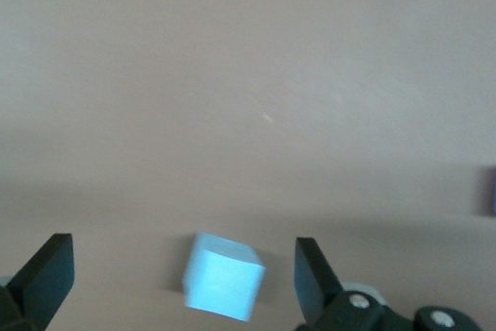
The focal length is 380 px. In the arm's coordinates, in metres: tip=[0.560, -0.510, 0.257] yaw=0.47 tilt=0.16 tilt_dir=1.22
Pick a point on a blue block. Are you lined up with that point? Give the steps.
Blue block: pixel (223, 275)
Going straight down, the gripper lands at: (172, 177)
Offset right in the picture ≈ 0.046 m
Offset up in the picture ≈ -0.091 m
Picture right, in the arm's axes = (cos(yaw), sin(yaw)) = (cos(0.47), sin(0.47)) = (0.892, 0.453)
Picture up, in the arm's axes = (-sin(yaw), cos(yaw)) = (-0.453, 0.892)
Move = offset right × picture right + offset up × picture up = 0.046 × (0.892, 0.453) + (-0.091) × (-0.453, 0.892) = (0.082, -0.060) m
New position = tip + move = (0.560, -0.510) + (0.082, -0.060) = (0.642, -0.570) m
Length of the move = √(0.082² + (-0.060)²) = 0.102 m
Lined up (within 0.02 m)? 0.102 ≥ 0.02, so no
